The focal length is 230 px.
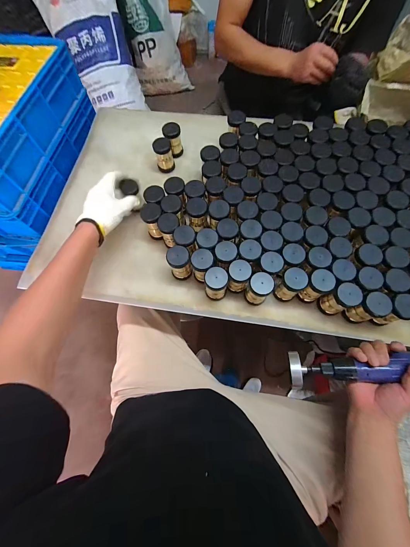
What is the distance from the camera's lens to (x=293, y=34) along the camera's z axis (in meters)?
0.662

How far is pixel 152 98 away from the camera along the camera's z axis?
1.756 m

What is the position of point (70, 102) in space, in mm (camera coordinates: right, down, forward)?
(-372, -472, 639)

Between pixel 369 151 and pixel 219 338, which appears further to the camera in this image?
pixel 219 338

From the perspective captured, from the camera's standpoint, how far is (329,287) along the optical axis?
1.350 ft

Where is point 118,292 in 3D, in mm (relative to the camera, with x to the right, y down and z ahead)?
(-191, 42, 511)

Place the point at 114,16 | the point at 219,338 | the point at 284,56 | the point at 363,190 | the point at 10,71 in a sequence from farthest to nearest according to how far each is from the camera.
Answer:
1. the point at 114,16
2. the point at 219,338
3. the point at 284,56
4. the point at 10,71
5. the point at 363,190

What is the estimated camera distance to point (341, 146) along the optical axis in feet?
1.733

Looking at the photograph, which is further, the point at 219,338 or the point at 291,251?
the point at 219,338

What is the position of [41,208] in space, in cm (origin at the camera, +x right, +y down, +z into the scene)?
(-42.5, -16.8, 60.0)

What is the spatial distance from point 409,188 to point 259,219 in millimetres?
320

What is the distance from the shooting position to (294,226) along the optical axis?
0.448 metres

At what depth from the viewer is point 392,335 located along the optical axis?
45.3 cm

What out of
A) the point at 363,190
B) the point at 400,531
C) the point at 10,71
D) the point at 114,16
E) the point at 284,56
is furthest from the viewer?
the point at 114,16

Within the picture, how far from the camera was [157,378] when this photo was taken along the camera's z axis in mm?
588

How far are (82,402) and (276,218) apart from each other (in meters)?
1.317

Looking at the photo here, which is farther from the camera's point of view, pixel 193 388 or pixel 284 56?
pixel 284 56

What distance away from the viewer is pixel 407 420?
0.412m

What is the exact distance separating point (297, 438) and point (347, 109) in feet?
4.061

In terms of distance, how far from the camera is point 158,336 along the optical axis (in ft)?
2.032

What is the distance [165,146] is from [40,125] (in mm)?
304

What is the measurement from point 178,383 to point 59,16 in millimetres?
2097

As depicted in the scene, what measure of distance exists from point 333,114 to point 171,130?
832mm
